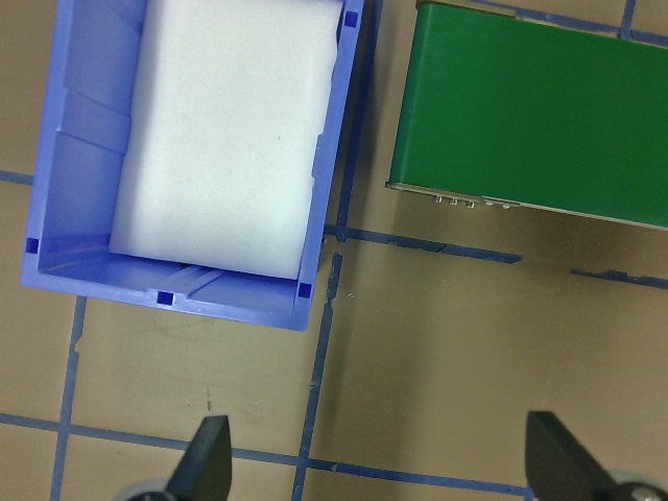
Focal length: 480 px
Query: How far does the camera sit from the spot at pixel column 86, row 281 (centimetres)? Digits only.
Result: 34.2
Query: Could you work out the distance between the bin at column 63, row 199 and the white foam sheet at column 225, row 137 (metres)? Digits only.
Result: 0.145
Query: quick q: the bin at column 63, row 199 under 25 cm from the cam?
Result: no
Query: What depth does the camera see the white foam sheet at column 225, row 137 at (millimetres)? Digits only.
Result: 437
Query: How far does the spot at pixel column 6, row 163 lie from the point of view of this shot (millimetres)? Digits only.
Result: 465
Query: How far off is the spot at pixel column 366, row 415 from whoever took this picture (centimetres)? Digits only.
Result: 49.2
